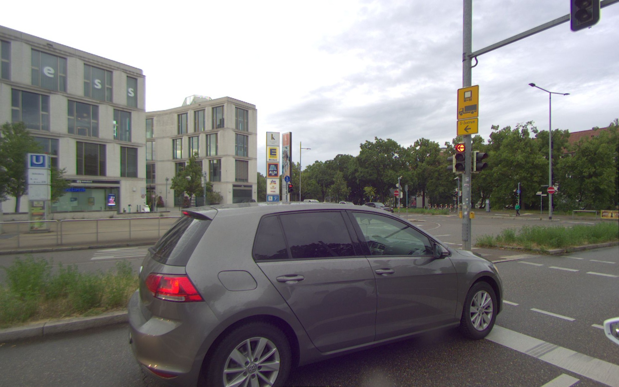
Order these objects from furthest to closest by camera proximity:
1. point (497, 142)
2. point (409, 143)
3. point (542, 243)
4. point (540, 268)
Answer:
point (409, 143), point (497, 142), point (542, 243), point (540, 268)

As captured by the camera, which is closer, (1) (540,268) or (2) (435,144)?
(1) (540,268)

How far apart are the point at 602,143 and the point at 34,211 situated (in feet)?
192

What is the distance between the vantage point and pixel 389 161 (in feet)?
204

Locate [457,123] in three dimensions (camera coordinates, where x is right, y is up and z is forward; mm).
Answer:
(4405, 2114, 9621)

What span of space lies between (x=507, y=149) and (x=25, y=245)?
2193 inches

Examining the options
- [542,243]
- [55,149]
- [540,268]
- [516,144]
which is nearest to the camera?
[540,268]

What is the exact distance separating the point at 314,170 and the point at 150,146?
34.6 meters

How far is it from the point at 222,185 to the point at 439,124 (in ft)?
139

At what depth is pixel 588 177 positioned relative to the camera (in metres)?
40.4

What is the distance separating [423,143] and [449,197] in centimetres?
1971

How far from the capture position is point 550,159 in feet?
168

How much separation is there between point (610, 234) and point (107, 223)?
1016 inches

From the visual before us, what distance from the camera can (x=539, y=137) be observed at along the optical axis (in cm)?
5434

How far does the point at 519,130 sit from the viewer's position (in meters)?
49.5

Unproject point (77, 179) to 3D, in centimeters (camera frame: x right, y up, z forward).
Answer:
(-2412, 165, 3265)

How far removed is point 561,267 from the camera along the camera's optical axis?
7.22 metres

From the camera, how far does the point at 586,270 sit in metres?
6.92

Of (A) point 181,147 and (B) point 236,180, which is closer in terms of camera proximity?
(B) point 236,180

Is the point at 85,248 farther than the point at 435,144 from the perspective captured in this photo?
No

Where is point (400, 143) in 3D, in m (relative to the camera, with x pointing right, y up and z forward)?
(17.52, 9.88, 62.61)

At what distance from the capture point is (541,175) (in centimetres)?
5102

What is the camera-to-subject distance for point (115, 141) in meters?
35.5
